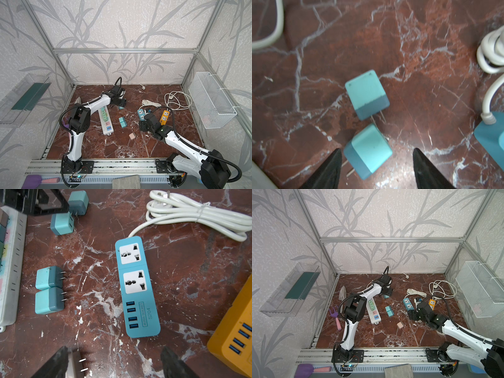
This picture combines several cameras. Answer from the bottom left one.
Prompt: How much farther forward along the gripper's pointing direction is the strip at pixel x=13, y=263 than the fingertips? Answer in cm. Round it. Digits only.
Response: 19

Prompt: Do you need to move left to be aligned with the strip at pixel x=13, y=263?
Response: yes

